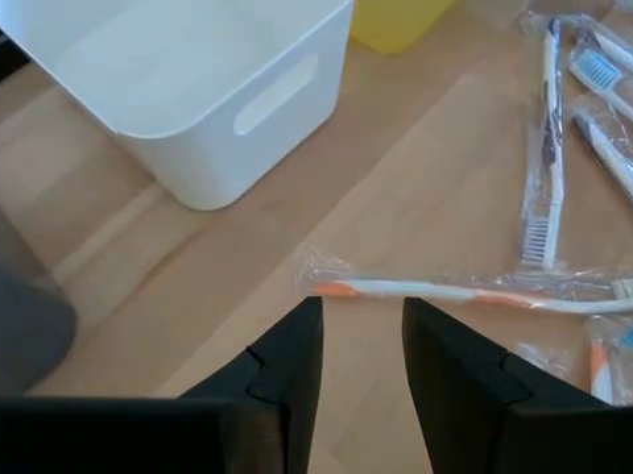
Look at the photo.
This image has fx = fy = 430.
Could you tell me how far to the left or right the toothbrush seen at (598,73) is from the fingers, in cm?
right: 16.7
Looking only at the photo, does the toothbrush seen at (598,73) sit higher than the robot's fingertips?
yes
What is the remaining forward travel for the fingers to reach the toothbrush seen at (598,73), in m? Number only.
0.196
